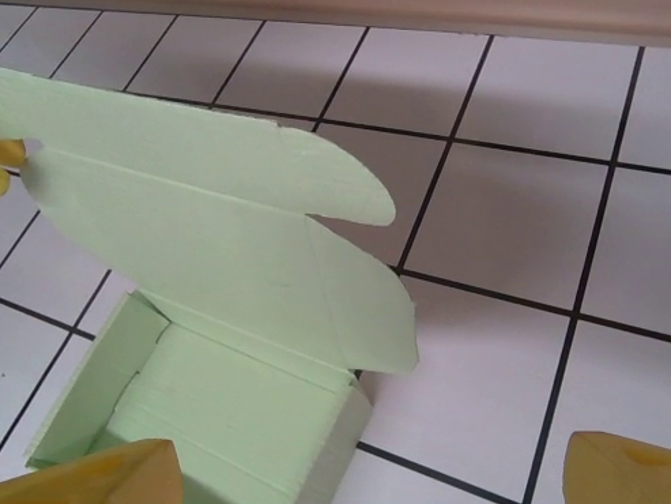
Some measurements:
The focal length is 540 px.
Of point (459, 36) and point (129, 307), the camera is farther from point (459, 36).
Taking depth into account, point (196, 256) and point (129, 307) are 9 cm apart.
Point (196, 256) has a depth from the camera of 25 cm.
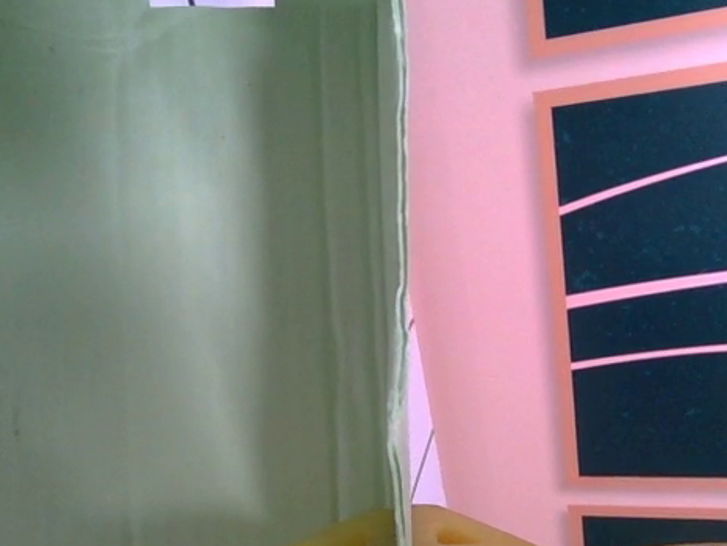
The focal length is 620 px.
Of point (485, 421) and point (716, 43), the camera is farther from point (485, 421).
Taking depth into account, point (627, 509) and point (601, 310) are 19 cm apart.
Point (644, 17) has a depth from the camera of 39 cm.
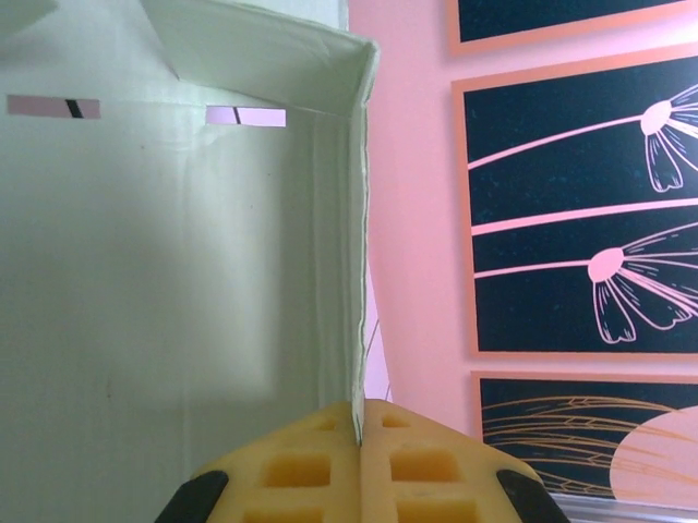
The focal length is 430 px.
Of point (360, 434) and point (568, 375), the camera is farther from point (568, 375).
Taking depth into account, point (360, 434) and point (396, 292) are 45 cm apart.
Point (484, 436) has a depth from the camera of 60 cm.
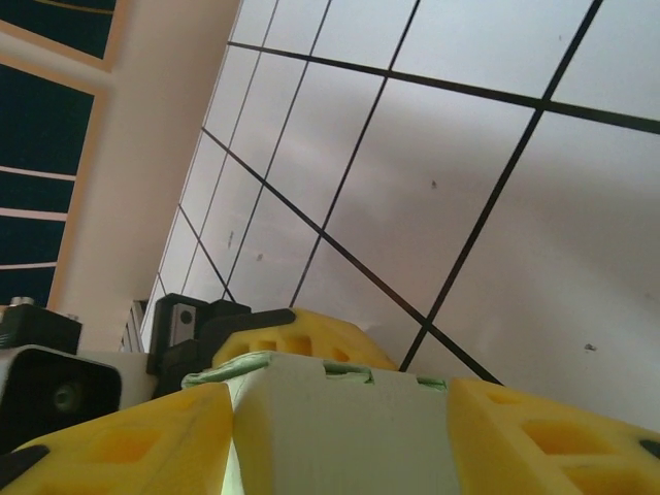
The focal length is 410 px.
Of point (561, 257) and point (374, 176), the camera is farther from point (374, 176).
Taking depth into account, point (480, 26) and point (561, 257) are 11 cm apart.
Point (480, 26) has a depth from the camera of 18 cm.
